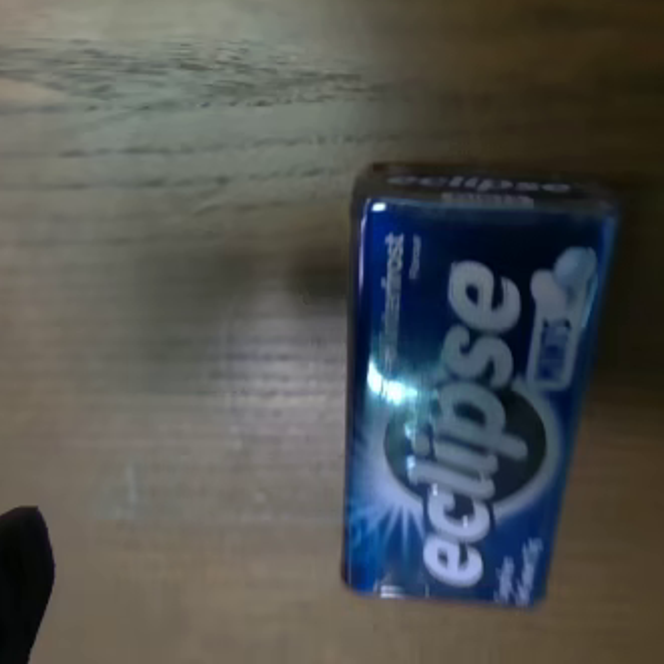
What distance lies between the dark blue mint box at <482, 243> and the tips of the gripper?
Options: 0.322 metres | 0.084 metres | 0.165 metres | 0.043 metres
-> 0.043 metres
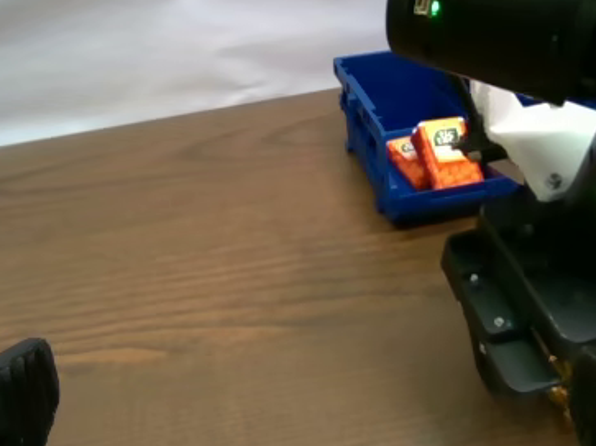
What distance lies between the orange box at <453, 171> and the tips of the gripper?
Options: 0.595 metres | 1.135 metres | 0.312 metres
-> 0.312 metres
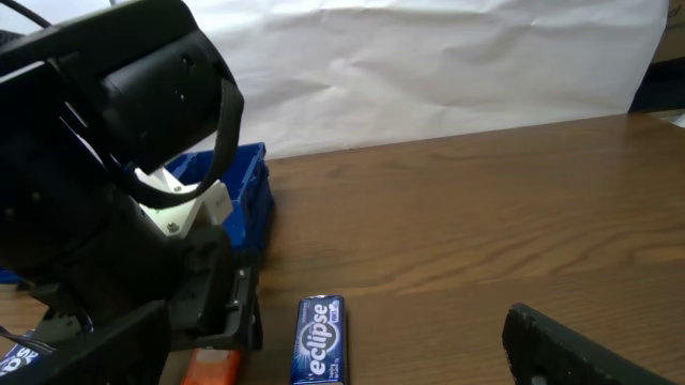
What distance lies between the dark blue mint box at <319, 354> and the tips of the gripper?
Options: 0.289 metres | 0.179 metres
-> 0.179 metres
